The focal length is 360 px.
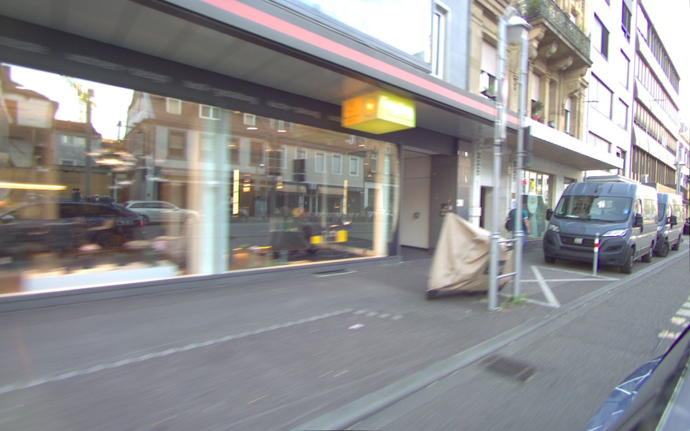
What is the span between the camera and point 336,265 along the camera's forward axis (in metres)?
7.75

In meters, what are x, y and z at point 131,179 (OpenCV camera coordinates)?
(-3.07, -0.46, 5.24)

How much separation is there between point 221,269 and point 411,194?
7.45 m

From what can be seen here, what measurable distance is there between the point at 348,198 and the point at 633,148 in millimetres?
24504

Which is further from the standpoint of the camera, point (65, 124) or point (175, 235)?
point (65, 124)

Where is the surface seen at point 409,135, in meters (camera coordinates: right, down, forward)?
(1.79, -1.89, 9.23)

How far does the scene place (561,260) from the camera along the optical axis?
1070 cm

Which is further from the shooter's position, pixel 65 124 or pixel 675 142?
pixel 675 142

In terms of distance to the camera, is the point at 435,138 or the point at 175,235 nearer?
the point at 175,235

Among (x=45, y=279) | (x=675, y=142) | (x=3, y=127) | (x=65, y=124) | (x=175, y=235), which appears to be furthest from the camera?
(x=675, y=142)

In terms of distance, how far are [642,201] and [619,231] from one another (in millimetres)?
1982

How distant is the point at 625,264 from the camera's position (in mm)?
9162

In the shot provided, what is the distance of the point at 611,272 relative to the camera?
29.5 feet

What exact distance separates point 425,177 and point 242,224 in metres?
6.25

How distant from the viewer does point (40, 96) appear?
597 cm

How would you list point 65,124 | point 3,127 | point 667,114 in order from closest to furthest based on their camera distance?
point 65,124
point 3,127
point 667,114

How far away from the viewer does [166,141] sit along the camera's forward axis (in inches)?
407

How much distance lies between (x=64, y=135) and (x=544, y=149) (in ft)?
51.0

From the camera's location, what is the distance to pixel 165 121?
7.67m

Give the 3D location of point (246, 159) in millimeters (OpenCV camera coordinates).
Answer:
(-3259, -1739, 12423)

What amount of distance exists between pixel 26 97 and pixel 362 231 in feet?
35.1

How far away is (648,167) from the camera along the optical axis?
2977 centimetres

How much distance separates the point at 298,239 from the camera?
10561 mm
